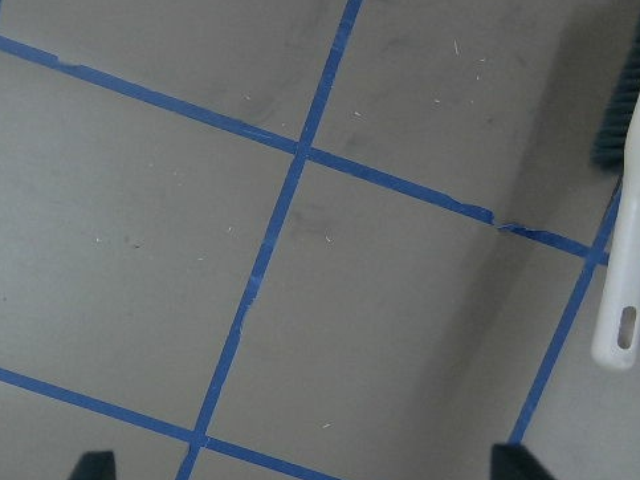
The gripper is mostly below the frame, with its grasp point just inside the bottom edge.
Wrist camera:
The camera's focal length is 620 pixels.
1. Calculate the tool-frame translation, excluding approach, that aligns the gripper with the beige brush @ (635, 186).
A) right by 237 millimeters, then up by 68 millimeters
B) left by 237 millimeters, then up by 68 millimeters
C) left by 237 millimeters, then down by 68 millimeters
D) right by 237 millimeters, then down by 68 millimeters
A)
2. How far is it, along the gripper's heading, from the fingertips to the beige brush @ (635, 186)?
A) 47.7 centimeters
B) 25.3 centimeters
B)
